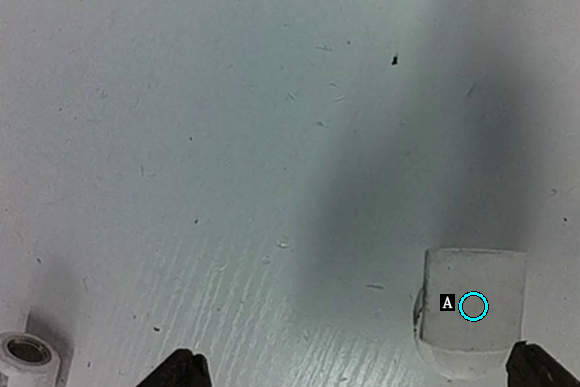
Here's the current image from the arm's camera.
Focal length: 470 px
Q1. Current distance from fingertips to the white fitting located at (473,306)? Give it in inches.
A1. 2.0

